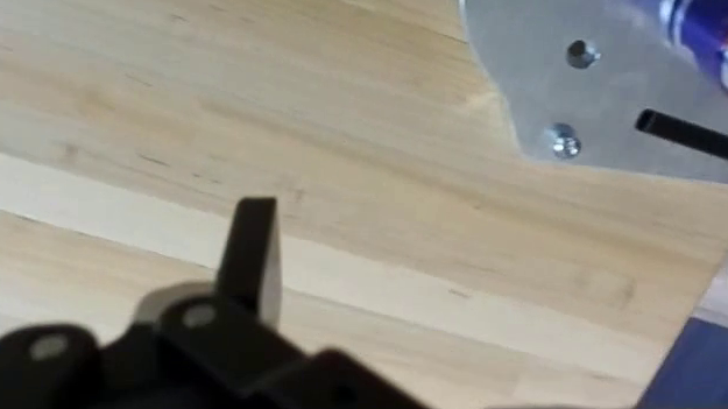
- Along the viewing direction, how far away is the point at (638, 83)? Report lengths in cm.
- Approx. 41.7 cm
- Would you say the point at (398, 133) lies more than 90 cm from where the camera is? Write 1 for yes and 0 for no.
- 0
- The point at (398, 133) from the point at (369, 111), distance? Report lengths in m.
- Approx. 0.019 m
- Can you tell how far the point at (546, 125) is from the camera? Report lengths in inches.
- Approx. 16.8 in
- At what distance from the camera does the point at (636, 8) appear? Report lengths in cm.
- Approx. 39.8 cm
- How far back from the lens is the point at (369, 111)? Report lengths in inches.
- Approx. 16.8 in
